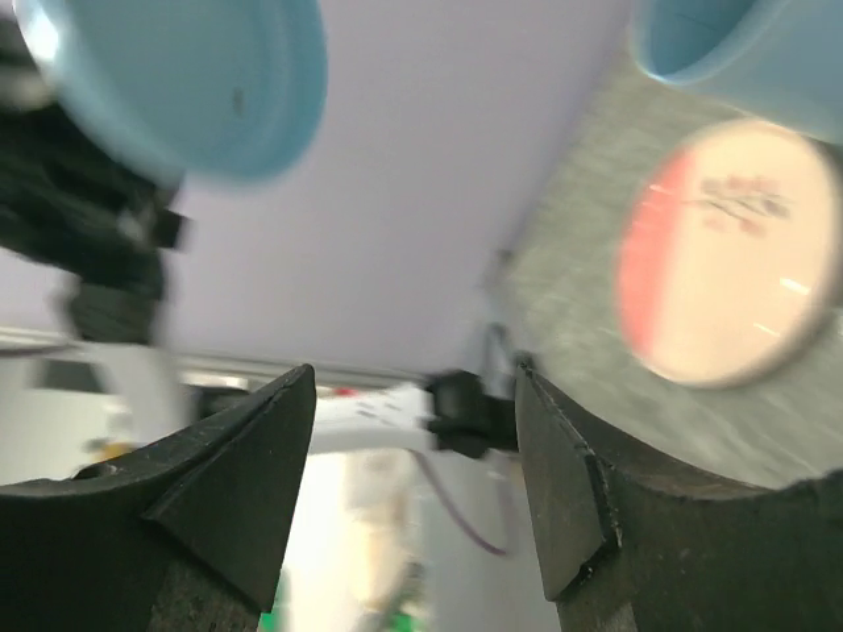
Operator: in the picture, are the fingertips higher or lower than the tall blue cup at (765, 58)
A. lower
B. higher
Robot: A.
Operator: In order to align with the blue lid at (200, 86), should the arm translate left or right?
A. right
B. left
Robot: B.
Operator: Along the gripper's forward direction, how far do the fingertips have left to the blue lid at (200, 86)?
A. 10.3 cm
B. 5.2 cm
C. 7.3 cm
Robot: A.
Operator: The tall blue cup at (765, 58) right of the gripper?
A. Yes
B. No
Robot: A.
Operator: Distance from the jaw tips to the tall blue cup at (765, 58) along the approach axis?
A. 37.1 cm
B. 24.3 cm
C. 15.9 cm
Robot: C.
